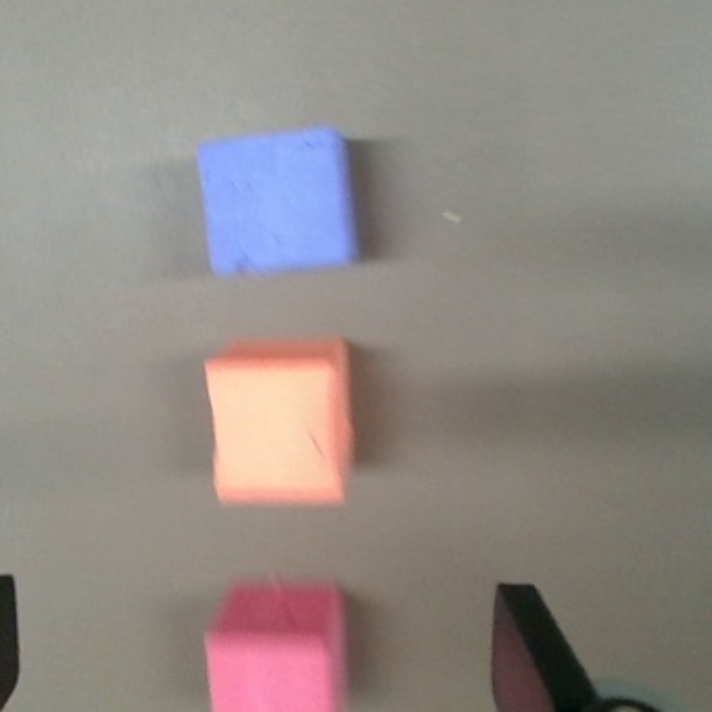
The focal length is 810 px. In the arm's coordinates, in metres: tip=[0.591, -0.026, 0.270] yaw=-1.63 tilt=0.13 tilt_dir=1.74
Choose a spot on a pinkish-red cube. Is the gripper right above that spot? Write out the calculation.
Pinkish-red cube: at (278, 667)
Where the gripper would land: (342, 402)
Gap right in the image ≈ -0.032 m
Gap up in the image ≈ -0.129 m
Image right, in the arm's axes = (cos(yaw), sin(yaw)) = (cos(-1.63), sin(-1.63)) = (-0.059, -0.998)
Image up, in the arm's axes = (-sin(yaw), cos(yaw)) = (0.998, -0.059)
Move = gap right × image right + gap up × image up = -0.032 × (-0.059, -0.998) + (-0.129) × (0.998, -0.059) = (-0.127, 0.040) m
Target = tip + move = (0.591, -0.026) + (-0.127, 0.040) = (0.464, 0.014) m
Length of the move = √((-0.127)² + 0.040²) = 0.133 m
Lined up (within 0.02 m)? 0.133 ≥ 0.02, so no
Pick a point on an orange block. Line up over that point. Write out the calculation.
Orange block: at (278, 420)
Where the gripper would land: (342, 402)
Gap right in the image ≈ -0.028 m
Gap up in the image ≈ -0.006 m
Image right, in the arm's axes = (cos(yaw), sin(yaw)) = (cos(-1.63), sin(-1.63)) = (-0.059, -0.998)
Image up, in the arm's axes = (-sin(yaw), cos(yaw)) = (0.998, -0.059)
Move = gap right × image right + gap up × image up = -0.028 × (-0.059, -0.998) + (-0.006) × (0.998, -0.059) = (-0.004, 0.028) m
Target = tip + move = (0.591, -0.026) + (-0.004, 0.028) = (0.587, 0.002) m
Length of the move = √((-0.004)² + 0.028²) = 0.028 m
Lined up before moving (within 0.02 m)? 0.028 ≥ 0.02, so no
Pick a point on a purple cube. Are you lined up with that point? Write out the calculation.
Purple cube: at (278, 201)
Where the gripper would land: (342, 402)
Gap right in the image ≈ -0.025 m
Gap up in the image ≈ 0.093 m
Image right, in the arm's axes = (cos(yaw), sin(yaw)) = (cos(-1.63), sin(-1.63)) = (-0.059, -0.998)
Image up, in the arm's axes = (-sin(yaw), cos(yaw)) = (0.998, -0.059)
Move = gap right × image right + gap up × image up = -0.025 × (-0.059, -0.998) + 0.093 × (0.998, -0.059) = (0.094, 0.019) m
Target = tip + move = (0.591, -0.026) + (0.094, 0.019) = (0.685, -0.007) m
Length of the move = √(0.094² + 0.019²) = 0.096 m
Lined up (within 0.02 m)? 0.096 ≥ 0.02, so no
